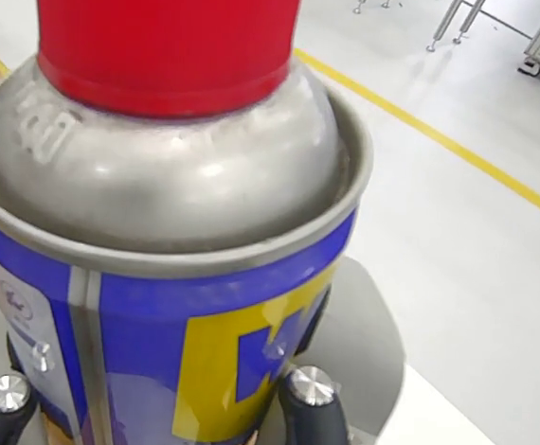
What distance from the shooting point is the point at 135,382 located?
71 mm

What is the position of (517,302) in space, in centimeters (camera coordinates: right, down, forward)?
(76.2, 25.6, 162.6)

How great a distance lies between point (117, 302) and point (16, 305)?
0.063 ft

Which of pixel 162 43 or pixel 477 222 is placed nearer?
pixel 162 43

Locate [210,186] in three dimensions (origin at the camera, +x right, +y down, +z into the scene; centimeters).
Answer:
(-0.9, -0.5, 6.4)

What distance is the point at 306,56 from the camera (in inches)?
101.08

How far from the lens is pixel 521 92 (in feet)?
9.288

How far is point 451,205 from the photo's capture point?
1905 mm

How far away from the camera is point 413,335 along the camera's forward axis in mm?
1394

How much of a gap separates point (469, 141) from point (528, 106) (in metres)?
0.646

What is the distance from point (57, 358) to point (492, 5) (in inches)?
174.00

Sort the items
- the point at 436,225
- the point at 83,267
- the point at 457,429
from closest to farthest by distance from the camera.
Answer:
the point at 83,267 < the point at 457,429 < the point at 436,225

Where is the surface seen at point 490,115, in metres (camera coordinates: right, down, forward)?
(1.017, -0.504, 2.542)

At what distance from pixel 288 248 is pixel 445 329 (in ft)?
4.918

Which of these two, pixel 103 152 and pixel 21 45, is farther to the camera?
pixel 21 45

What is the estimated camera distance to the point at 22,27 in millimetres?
2063

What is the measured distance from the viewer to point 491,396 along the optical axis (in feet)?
4.357

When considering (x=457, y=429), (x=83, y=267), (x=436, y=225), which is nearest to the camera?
(x=83, y=267)

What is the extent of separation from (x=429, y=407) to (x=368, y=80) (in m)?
2.197

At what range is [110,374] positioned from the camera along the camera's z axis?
6.9 centimetres

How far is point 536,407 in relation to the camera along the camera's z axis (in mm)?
1346

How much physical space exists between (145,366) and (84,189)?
0.097ft

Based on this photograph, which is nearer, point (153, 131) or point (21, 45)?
point (153, 131)
